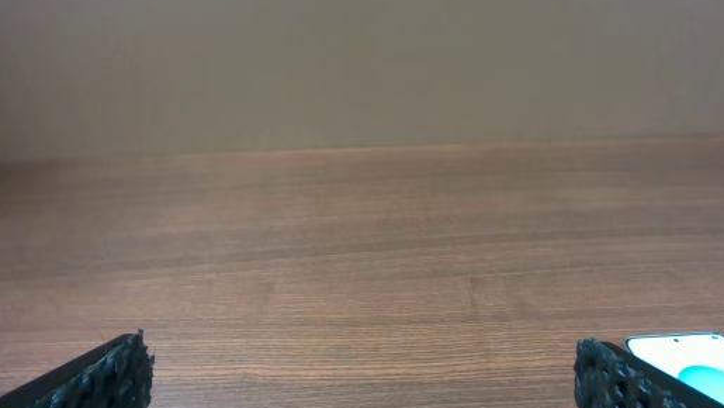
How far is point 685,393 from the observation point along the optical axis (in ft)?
0.23

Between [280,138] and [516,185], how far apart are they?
12.31 inches

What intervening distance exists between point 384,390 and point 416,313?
0.07 meters

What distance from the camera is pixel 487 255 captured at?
405 mm

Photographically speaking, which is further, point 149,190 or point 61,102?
point 61,102

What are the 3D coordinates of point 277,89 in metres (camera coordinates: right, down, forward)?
(-0.108, -0.147, 0.585)

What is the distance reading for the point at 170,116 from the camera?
608mm

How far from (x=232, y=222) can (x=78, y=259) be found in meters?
0.14

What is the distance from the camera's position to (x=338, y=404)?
0.925 feet

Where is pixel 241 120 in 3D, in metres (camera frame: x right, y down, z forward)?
(-0.160, -0.111, 0.608)

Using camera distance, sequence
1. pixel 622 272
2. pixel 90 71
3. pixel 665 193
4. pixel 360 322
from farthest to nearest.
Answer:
1. pixel 90 71
2. pixel 665 193
3. pixel 622 272
4. pixel 360 322

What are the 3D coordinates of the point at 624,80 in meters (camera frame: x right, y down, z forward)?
(0.337, -0.158, 0.572)

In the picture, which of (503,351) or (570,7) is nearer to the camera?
(503,351)

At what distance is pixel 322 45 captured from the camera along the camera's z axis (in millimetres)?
556

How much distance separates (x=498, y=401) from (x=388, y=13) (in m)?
0.43

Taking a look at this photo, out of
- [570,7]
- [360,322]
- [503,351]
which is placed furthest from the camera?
[570,7]

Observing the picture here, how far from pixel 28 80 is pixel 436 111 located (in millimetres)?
527

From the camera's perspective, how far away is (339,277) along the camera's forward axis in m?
0.39

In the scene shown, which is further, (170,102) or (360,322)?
(170,102)

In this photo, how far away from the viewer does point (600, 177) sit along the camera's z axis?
0.52 m

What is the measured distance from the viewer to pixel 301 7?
53.4cm

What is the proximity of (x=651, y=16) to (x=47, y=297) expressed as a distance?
0.70m

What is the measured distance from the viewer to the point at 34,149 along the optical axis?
25.10 inches
